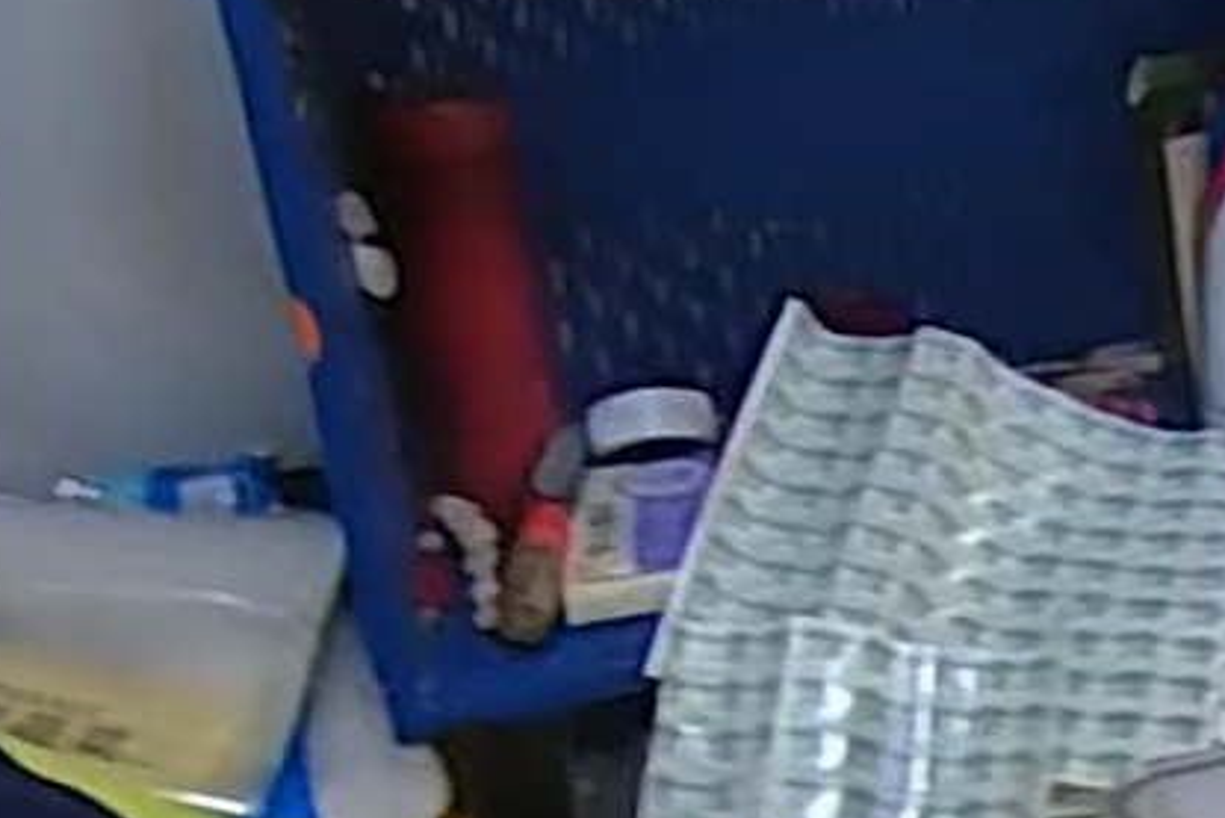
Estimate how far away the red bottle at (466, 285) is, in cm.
101.9
